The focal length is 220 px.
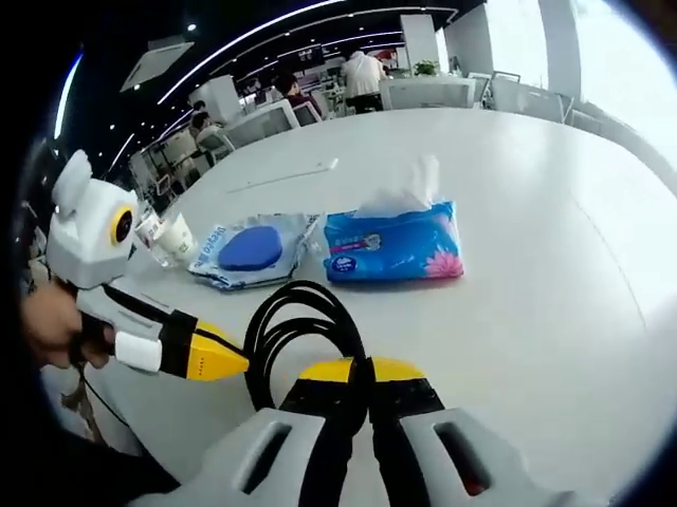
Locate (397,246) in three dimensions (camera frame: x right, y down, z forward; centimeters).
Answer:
(3.8, -1.0, 20.8)

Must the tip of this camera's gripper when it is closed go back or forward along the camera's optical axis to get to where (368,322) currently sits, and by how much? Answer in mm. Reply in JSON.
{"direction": "forward", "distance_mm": 70}

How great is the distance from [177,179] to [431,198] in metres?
5.121

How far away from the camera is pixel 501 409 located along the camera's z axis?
0.377ft

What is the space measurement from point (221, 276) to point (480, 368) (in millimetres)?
320

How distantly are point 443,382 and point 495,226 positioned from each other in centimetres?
19.8

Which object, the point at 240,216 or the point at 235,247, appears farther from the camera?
the point at 240,216

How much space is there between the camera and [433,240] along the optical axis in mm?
198

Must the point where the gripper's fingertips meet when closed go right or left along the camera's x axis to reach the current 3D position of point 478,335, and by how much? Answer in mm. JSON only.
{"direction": "right", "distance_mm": 93}

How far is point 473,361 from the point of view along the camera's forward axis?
15.0cm

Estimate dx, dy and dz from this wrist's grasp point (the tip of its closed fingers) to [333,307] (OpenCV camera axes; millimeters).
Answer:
(-26, -22, 18)

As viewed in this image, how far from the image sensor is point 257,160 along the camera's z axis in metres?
0.671

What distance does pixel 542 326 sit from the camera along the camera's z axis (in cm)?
14.8

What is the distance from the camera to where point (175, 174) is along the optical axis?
3.242 m

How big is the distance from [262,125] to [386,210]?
1145mm

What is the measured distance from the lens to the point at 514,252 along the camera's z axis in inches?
8.20

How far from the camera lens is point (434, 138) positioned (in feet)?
1.555

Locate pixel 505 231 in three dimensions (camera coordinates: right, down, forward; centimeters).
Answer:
(18.3, -3.1, 23.1)

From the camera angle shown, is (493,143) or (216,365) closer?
(216,365)

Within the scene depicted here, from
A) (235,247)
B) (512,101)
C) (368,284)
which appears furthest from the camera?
(512,101)

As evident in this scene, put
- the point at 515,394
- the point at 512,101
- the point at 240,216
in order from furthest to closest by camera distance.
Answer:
1. the point at 512,101
2. the point at 240,216
3. the point at 515,394

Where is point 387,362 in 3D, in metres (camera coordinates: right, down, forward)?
(0.016, 0.053, 0.103)

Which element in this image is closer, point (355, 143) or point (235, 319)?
point (235, 319)

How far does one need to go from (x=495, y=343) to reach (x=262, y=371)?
0.190 meters

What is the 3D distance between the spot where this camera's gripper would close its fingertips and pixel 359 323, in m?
0.072

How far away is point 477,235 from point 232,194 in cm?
55.2

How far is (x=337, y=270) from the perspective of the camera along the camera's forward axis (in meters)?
0.211
